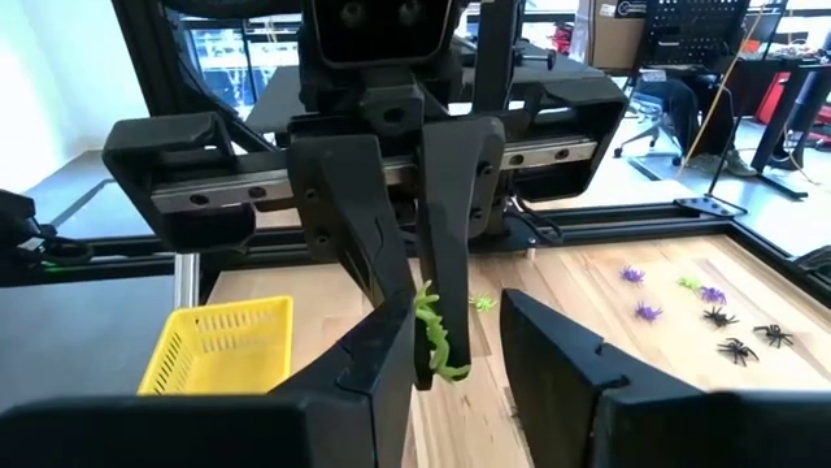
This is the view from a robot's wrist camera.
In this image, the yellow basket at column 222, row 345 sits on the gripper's left.
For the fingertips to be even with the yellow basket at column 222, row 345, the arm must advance 26.2 cm.
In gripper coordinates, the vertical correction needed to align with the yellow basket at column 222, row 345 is 19.9 cm down.
